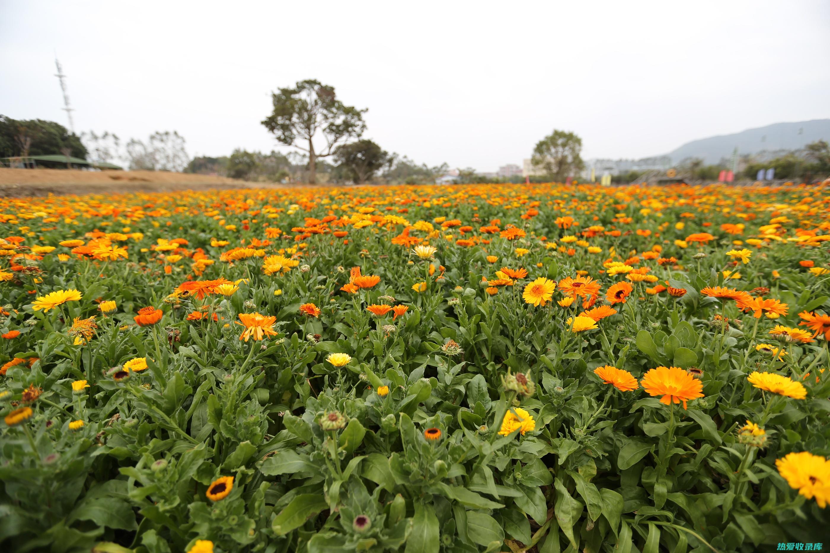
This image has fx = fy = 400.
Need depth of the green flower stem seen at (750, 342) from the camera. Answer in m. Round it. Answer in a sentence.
The green flower stem seen at (750, 342) is at a depth of 0.61 metres.
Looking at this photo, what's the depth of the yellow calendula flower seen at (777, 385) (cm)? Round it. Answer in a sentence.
The distance between the lens and the yellow calendula flower seen at (777, 385) is 46 centimetres.
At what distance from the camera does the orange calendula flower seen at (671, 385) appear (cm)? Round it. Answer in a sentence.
The estimated depth of the orange calendula flower seen at (671, 385) from the camera is 48 centimetres.
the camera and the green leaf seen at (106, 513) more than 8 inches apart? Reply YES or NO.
YES.
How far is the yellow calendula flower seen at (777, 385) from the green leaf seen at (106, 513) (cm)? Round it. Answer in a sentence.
distance from the yellow calendula flower seen at (777, 385) to the green leaf seen at (106, 513) is roughly 76 centimetres
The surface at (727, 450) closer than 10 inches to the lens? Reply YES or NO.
NO.
